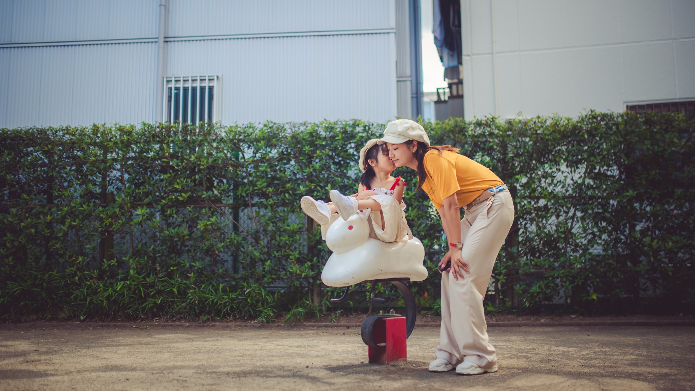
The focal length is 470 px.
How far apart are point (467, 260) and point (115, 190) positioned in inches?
191

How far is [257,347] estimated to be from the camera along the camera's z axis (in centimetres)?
404

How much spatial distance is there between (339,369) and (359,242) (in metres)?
0.82

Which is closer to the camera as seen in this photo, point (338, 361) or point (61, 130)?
point (338, 361)

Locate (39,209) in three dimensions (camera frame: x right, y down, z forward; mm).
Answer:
(-3784, 169, 5797)

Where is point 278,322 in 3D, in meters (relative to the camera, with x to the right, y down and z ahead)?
(-0.81, 1.48, 5.48)

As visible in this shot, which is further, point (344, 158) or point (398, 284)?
point (344, 158)

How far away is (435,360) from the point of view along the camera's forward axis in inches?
117

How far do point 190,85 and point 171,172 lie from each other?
3.00 metres

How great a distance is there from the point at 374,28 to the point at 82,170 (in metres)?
5.15

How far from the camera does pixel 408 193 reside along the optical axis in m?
5.56

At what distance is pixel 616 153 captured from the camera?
5.50 meters

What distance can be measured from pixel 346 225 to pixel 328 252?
265 centimetres

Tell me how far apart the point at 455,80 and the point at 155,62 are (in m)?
6.14

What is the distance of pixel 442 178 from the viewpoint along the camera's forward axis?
2891 mm

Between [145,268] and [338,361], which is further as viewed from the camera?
[145,268]

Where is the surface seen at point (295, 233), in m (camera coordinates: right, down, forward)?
(-0.63, 0.45, 5.70)

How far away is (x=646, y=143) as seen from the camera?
17.9 ft

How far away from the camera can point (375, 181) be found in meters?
3.45

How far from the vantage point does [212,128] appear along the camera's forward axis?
588cm

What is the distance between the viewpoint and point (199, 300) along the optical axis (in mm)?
5547
